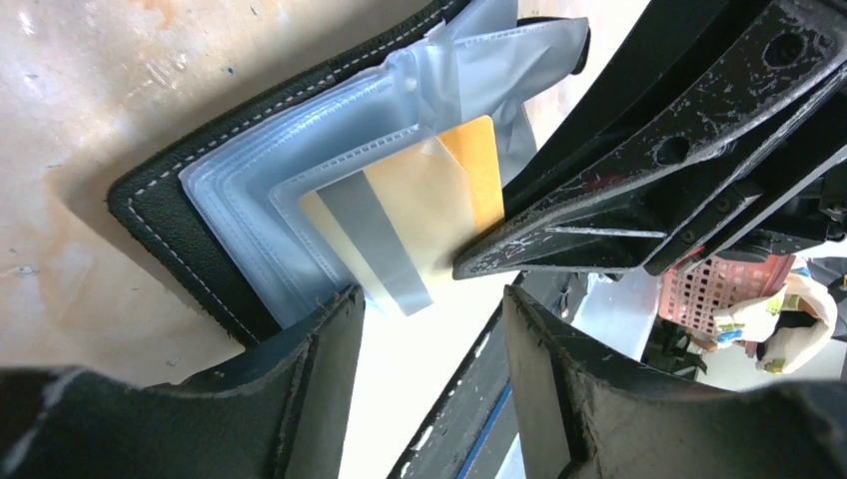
- Teleop check — nudging the hand 3 centimeters forward, would it still be short of the gold card at (420,215)? (yes/no)
- no
- State the distance between the gripper fingertips and the open holder at (160,215).
- The fingertips are 8.5 centimeters from the open holder at (160,215).
- How far left/right must the TCP travel to sit in line with the gold card at (420,215)?
- Approximately 0.3 centimeters left.
